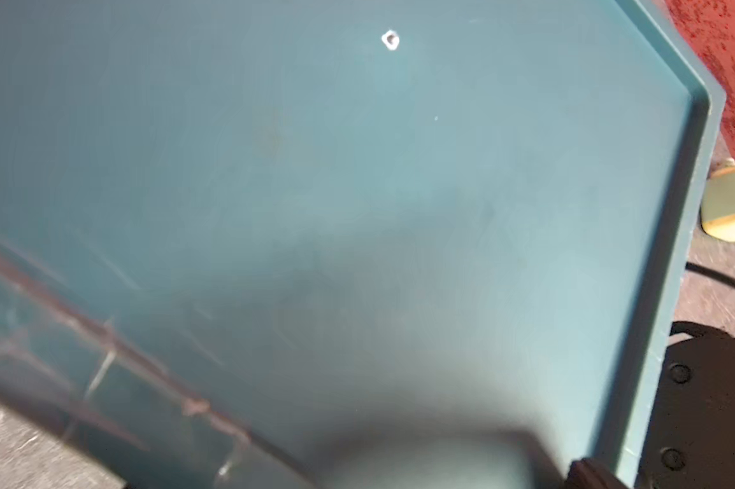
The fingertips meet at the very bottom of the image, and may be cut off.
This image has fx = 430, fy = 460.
Q1. Does the ray from the fingers go within 0.046 m of the teal drawer box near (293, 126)?
a: No b: Yes
A1. a: No

Q2. Give me the depth of the teal drawer box.
a: 0.043 m b: 0.091 m
A2. b: 0.091 m

